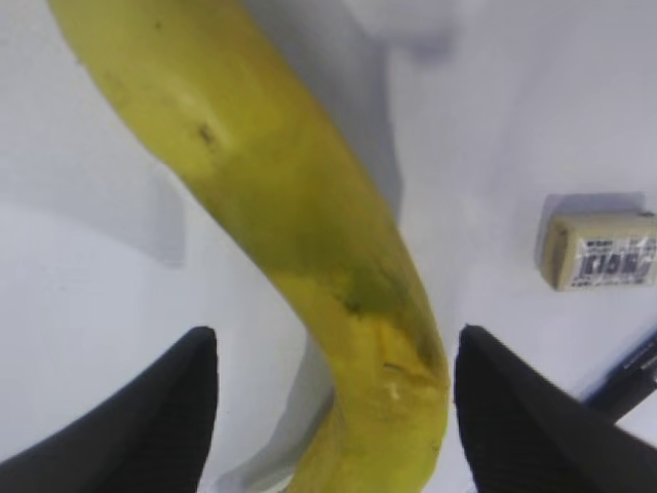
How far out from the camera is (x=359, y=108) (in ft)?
0.424

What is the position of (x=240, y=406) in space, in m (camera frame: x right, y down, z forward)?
(-0.030, 0.059, 0.170)

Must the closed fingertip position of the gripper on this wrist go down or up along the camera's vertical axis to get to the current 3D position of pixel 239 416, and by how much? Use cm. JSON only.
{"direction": "down", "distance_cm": 3.2}

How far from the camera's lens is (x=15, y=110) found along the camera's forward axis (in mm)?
119

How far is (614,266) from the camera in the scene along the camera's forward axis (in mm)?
147

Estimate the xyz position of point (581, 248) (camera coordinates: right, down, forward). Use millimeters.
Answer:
(71, 5, 143)

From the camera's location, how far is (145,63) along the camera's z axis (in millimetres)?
89

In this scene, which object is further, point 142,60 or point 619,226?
point 619,226

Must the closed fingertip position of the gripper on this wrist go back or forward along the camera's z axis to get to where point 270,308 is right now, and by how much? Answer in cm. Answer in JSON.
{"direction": "forward", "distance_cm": 3.3}

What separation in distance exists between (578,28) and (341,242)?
82 mm

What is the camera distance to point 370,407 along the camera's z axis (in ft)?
0.418

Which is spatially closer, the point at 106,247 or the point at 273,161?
the point at 273,161

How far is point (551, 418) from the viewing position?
8.0 centimetres

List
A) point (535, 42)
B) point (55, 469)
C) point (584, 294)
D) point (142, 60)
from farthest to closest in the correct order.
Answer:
point (584, 294) → point (535, 42) → point (142, 60) → point (55, 469)

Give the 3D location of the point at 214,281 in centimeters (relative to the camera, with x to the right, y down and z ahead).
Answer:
(-3.4, 1.5, 14.7)

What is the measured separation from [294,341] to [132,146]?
0.076 m

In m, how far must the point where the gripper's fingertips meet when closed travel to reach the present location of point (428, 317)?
0.024

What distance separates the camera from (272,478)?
18.8 centimetres

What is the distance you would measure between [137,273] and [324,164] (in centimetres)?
7.2

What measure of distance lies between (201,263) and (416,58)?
0.080 meters

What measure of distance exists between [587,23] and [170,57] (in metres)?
0.101

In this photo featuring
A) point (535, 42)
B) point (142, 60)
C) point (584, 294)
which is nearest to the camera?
point (142, 60)

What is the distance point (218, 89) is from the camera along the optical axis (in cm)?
9.1

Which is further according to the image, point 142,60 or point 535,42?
point 535,42

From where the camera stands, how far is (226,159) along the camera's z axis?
9.5cm

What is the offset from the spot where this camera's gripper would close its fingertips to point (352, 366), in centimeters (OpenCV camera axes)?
(0.3, 0.1, 0.0)

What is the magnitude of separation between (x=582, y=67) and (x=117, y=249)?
13.2 centimetres
